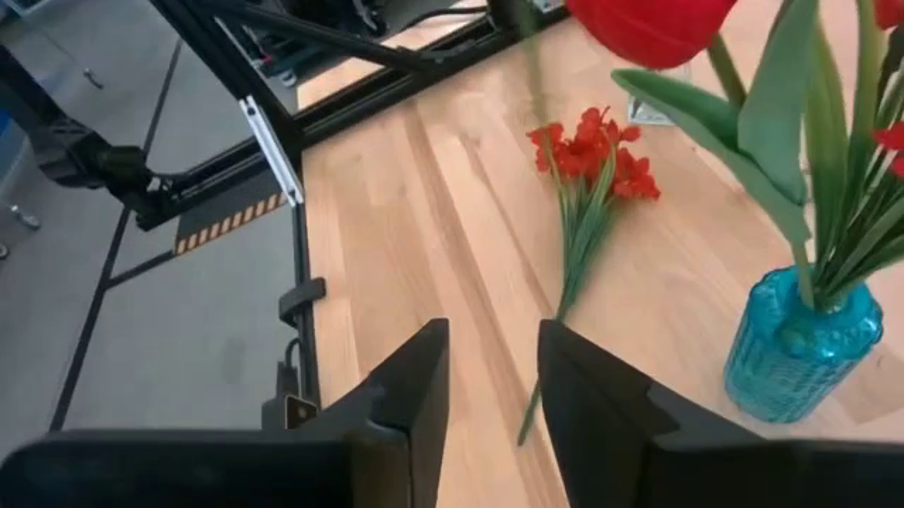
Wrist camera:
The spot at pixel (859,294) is 129mm above the table.
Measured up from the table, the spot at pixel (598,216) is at 24mm.
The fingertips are 265mm off the table.
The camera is 363mm above the table.
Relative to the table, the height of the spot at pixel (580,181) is 24mm.
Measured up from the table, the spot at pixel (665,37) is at 287mm.
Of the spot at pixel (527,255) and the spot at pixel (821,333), the spot at pixel (527,255) is lower.
